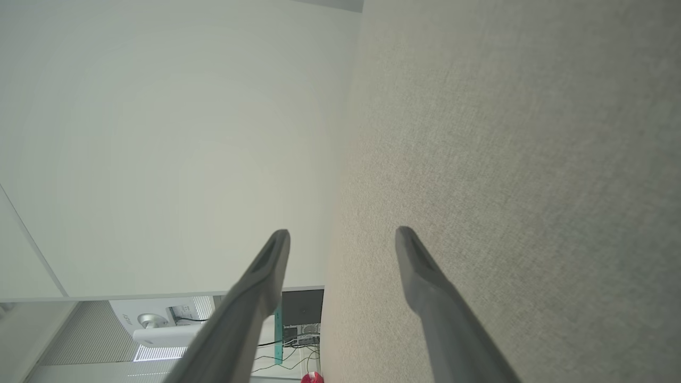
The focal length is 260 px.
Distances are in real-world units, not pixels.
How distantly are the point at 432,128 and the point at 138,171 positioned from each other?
814mm

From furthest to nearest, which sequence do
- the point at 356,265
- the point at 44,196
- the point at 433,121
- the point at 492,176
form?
the point at 44,196 > the point at 356,265 > the point at 433,121 > the point at 492,176

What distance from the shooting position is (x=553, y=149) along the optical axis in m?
0.106

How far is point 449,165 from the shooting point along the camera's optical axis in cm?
16.7

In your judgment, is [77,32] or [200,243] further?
[200,243]

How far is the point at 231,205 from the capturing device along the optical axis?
81.5cm

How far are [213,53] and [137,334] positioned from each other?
1.145 metres

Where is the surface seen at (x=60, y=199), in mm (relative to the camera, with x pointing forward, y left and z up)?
(700, 780, -28)

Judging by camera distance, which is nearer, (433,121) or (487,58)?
(487,58)

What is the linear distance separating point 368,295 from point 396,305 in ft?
0.207

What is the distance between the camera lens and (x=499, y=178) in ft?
0.429

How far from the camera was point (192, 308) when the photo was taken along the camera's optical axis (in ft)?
3.580

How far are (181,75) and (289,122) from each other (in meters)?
0.283

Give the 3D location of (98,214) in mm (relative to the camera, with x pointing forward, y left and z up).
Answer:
(742, 704, -72)

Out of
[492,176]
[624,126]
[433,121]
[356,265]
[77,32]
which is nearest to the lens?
[624,126]

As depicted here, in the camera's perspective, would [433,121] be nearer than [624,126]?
No

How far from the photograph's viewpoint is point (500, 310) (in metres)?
0.131

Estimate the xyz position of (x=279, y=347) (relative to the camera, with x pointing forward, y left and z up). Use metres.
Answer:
(1.243, 0.291, -0.755)

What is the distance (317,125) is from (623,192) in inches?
28.04

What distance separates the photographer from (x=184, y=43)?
1.986 ft

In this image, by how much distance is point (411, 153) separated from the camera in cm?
21.0

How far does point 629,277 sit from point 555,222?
2.9 cm

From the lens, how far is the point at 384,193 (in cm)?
25.7
